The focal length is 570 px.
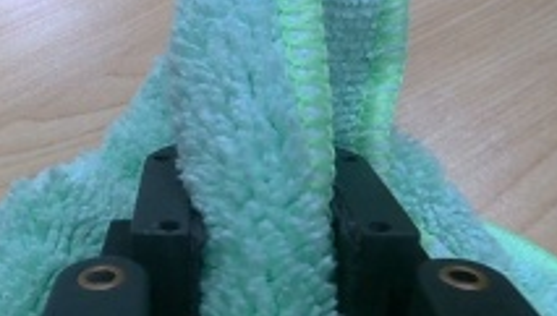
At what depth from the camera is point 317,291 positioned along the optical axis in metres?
0.087

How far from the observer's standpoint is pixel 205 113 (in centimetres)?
9.7

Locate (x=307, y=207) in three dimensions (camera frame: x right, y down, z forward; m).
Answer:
(0.004, 0.008, 0.091)

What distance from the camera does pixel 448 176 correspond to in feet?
0.531

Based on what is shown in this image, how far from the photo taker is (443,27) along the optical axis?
19.8 centimetres

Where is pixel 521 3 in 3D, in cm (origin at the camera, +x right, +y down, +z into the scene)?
(8.2, -5.2, 20.8)

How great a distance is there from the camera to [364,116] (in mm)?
131

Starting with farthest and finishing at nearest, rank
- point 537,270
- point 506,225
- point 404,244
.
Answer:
1. point 506,225
2. point 537,270
3. point 404,244

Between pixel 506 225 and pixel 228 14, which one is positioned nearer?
pixel 228 14

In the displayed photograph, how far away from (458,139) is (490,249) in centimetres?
4.6

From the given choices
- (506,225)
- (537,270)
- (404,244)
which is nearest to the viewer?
(404,244)

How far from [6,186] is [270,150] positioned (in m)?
0.093

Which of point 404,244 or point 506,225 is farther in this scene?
point 506,225

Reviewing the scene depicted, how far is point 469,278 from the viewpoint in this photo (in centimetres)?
7.7

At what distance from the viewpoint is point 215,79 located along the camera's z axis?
0.321ft

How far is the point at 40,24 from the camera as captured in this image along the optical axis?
18.7 centimetres

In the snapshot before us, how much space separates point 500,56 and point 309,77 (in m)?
0.116

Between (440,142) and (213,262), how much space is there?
10.2cm

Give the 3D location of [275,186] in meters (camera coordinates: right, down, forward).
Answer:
(-0.001, 0.005, 0.091)

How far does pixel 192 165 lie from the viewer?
95 millimetres

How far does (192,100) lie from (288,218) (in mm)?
27
